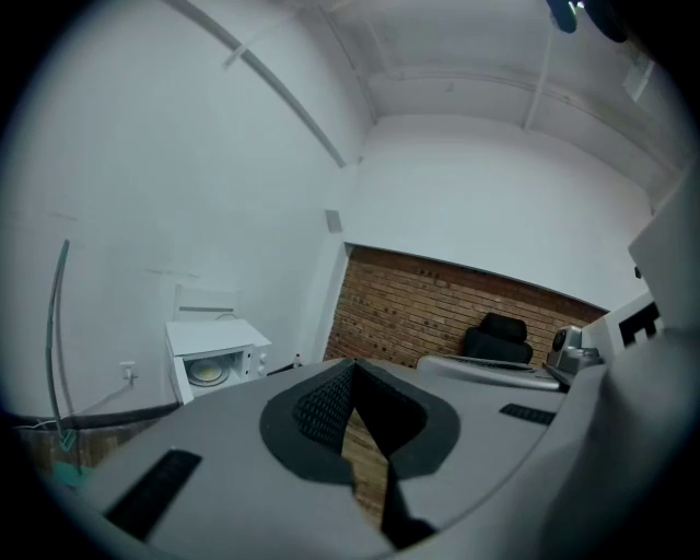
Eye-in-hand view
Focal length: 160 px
**what is distance between pixel [277, 141] and pixel [276, 146]
[A] 3.3 centimeters
[B] 2.2 centimeters**
[A] 3.3 centimeters

**Checking: how far is pixel [243, 316] from pixel [303, 324]?
[A] 92.3 centimeters
[B] 63.3 centimeters**
[B] 63.3 centimeters

**Tell me by how much pixel [303, 324] is farther from the camera than pixel [277, 141].
[A] 68.7 centimeters
[B] 16.7 centimeters
[C] 139.4 centimeters
[D] 33.9 centimeters**
[A] 68.7 centimeters

**is pixel [213, 278] behind pixel [429, 266] depth-wise
[A] No
[B] Yes**
[A] No

**Work out how far pixel [287, 214] is from the camera's viewpoint.
[A] 149.9 centimeters
[B] 215.8 centimeters
[C] 104.2 centimeters**
[C] 104.2 centimeters

**What's the camera depth reading for pixel [243, 316]?
[A] 49.5 centimeters
[B] 92.2 centimeters**
[B] 92.2 centimeters

**I'd like to know the distance between pixel [287, 214] and pixel [213, 278].
[A] 113.0 centimeters
[B] 61.0 centimeters**
[B] 61.0 centimeters

**Pixel [276, 146] — depth?
[A] 36.6 centimeters
[B] 79.7 centimeters**
[B] 79.7 centimeters

